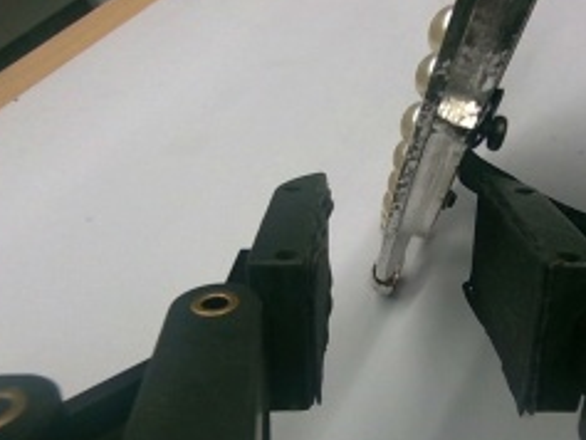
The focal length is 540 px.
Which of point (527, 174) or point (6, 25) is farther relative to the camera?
point (6, 25)

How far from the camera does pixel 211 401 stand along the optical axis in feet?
0.201

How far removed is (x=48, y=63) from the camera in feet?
1.258

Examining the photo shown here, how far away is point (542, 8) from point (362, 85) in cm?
9.9

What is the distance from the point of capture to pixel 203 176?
22.9 centimetres

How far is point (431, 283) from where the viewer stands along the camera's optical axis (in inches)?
6.34

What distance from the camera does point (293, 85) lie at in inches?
10.26

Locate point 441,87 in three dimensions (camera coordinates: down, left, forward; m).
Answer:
(-0.021, -0.024, 0.085)

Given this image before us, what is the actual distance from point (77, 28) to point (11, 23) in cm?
142.6

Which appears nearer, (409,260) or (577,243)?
(577,243)

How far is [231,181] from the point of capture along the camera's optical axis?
222 millimetres

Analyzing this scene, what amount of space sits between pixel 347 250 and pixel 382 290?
2.2 centimetres

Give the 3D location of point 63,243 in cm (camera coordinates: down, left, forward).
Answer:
(1.0, 8.9, 22.5)

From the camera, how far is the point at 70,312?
0.197 metres

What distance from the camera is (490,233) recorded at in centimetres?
9.8

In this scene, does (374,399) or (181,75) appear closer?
(374,399)

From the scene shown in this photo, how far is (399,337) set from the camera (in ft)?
0.499

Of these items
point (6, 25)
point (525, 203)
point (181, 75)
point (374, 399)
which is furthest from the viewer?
point (6, 25)

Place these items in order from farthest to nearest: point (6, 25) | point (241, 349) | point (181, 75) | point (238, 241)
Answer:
point (6, 25), point (181, 75), point (238, 241), point (241, 349)

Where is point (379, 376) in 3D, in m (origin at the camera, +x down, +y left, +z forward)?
(0.044, -0.024, 0.146)

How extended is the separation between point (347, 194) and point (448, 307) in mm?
63

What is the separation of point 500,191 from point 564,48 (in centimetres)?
16.5

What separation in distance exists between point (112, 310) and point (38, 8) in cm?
172.0
